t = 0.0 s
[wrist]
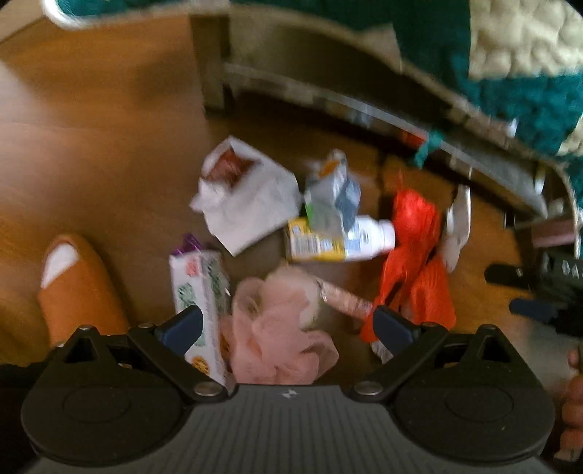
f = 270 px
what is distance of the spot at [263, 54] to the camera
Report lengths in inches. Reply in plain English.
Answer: Looks like 9.9 inches.
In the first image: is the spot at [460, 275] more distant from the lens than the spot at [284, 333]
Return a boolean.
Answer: True
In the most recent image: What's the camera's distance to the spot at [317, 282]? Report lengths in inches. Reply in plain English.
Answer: That's 12.3 inches.
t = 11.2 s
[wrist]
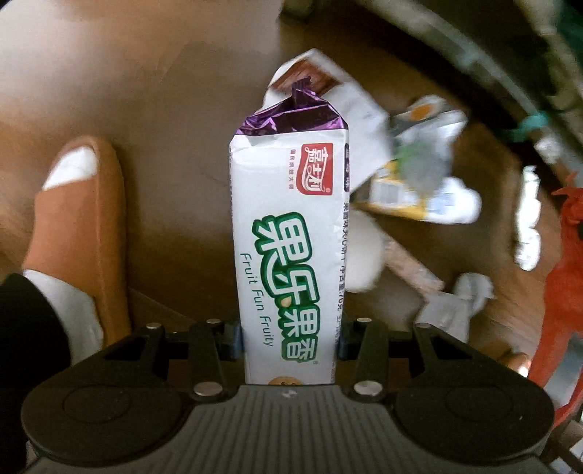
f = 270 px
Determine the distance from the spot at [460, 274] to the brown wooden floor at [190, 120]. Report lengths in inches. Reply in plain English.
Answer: Just about 14.5 inches.
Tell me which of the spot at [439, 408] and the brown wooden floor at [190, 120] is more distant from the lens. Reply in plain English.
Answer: The brown wooden floor at [190, 120] is farther.
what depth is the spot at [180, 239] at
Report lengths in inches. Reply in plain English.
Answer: The camera is 10.3 inches from the spot at [180, 239].
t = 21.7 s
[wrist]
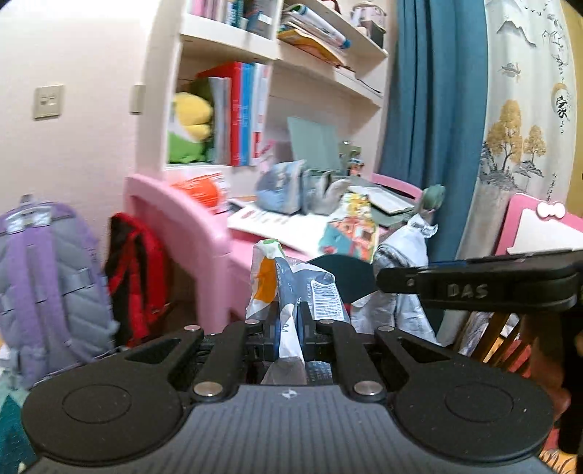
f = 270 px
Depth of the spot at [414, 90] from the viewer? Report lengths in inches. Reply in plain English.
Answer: Looks like 44.2 inches.
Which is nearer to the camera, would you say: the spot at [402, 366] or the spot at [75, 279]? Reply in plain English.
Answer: I'd say the spot at [402, 366].
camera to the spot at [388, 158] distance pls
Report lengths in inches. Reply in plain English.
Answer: It's about 52.1 inches away.
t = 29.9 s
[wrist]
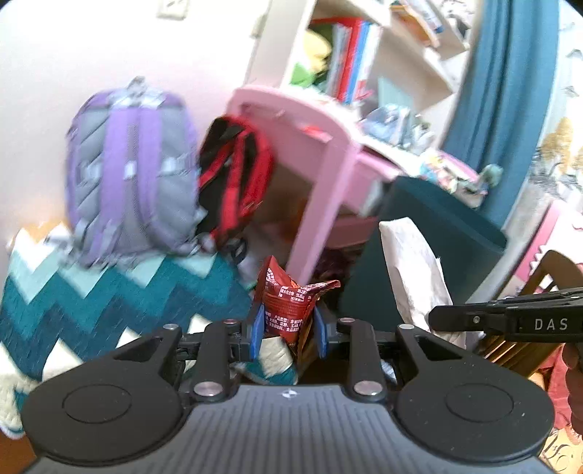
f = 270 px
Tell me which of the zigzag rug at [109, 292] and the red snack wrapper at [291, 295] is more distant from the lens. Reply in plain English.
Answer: The zigzag rug is further away.
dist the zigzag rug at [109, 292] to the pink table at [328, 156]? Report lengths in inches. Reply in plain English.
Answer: ~20.8 inches
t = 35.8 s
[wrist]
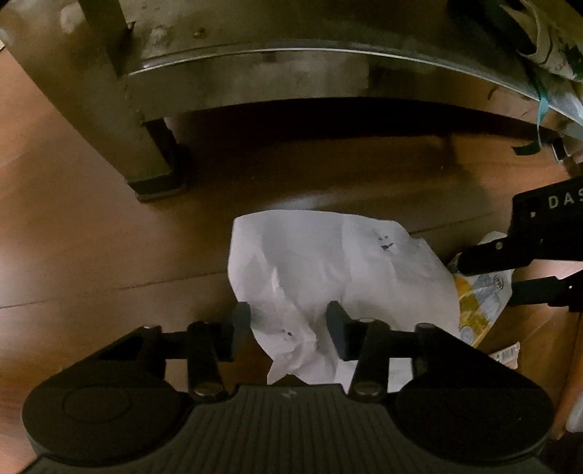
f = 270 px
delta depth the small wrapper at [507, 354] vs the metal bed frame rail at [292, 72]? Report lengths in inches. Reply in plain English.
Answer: Estimated 3.7 inches.
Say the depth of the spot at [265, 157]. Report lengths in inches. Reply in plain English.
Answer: Around 7.1 inches.
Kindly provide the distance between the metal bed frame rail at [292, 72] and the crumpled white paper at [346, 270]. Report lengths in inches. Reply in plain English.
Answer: About 4.2 inches apart.
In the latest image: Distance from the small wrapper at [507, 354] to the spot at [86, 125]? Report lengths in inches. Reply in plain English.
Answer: My estimate is 13.5 inches.
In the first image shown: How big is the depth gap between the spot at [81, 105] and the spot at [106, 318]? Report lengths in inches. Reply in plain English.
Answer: By about 1.9 inches.
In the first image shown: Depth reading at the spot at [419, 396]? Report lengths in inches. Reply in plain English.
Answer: Looks like 2.1 inches.
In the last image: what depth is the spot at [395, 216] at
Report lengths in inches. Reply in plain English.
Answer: The spot at [395, 216] sits about 7.5 inches away.
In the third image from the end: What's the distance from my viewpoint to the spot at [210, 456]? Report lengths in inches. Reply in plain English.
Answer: Roughly 1.5 inches from the viewpoint.
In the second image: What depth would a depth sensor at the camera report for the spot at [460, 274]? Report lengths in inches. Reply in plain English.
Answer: It's 11.9 inches away.
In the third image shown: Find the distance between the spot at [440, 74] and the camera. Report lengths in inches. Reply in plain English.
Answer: Looks like 38.9 inches.
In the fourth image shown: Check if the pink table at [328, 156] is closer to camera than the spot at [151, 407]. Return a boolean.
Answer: False
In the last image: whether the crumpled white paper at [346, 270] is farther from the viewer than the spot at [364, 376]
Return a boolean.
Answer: True
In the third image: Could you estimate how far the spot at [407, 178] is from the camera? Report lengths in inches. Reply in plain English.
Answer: I'd estimate 50.4 inches.
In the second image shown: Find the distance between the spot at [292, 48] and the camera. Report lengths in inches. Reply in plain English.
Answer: The camera is 9.7 inches from the spot at [292, 48].
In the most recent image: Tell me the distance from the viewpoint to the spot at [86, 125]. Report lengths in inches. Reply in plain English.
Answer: Roughly 3.1 inches from the viewpoint.
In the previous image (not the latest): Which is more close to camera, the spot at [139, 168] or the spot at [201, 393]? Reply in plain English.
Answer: That's the spot at [201, 393].
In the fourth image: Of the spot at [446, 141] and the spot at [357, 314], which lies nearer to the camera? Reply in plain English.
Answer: It's the spot at [357, 314].
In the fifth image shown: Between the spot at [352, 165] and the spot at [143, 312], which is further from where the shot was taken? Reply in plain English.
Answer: The spot at [352, 165] sits farther back.
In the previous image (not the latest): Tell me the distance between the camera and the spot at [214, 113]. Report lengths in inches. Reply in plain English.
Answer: It's 29.9 inches away.
